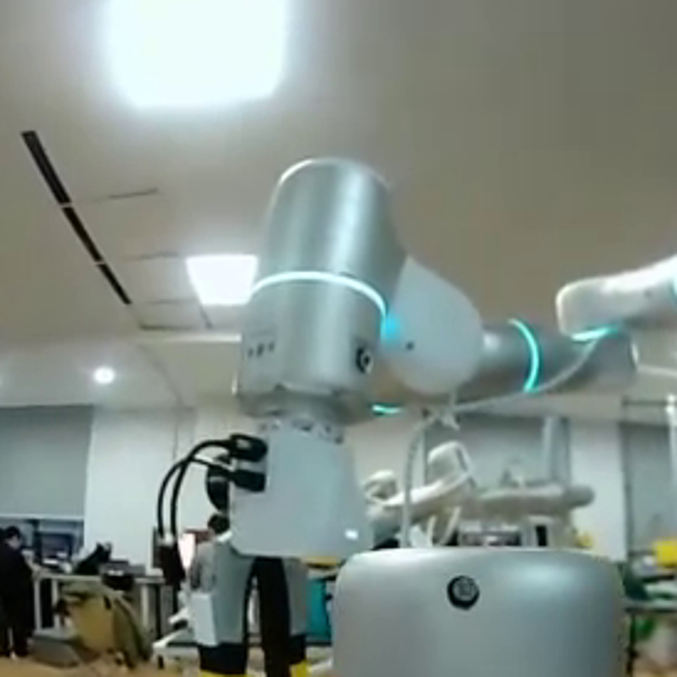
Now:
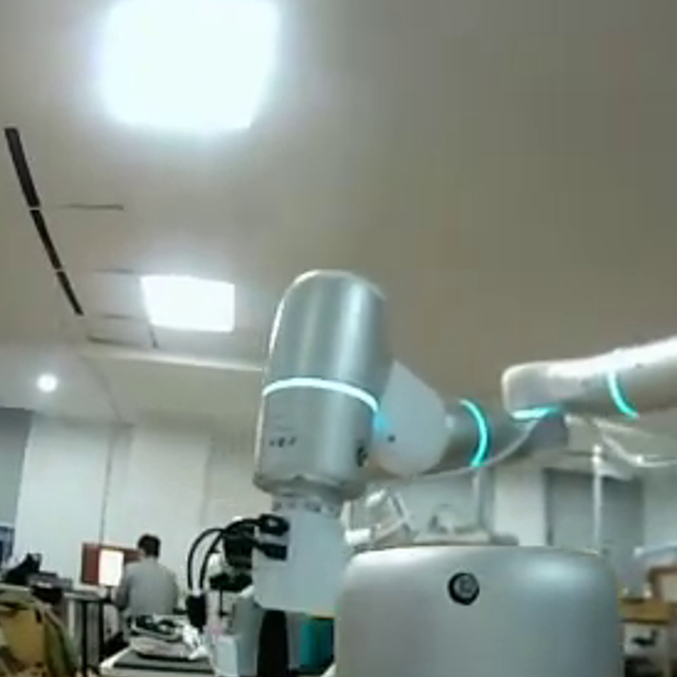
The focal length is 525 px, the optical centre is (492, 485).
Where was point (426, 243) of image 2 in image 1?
[474, 194]
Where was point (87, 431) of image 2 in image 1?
[150, 418]
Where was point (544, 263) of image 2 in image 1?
[599, 205]
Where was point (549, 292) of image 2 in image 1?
[608, 236]
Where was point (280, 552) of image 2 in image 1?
[257, 481]
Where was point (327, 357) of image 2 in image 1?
[319, 247]
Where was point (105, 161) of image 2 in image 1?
[130, 149]
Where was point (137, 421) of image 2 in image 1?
[198, 402]
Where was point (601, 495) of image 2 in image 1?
out of view
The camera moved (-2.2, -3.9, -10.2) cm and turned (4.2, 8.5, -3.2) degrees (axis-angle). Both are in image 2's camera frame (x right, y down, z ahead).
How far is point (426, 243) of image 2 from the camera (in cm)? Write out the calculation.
Match in image 1: (474, 194)
Lens distortion: too large to triangulate
Depth ≈ 241.2 cm
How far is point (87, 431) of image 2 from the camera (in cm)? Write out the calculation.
Match in image 1: (150, 418)
Lens distortion: too large to triangulate
Depth ≈ 383.2 cm
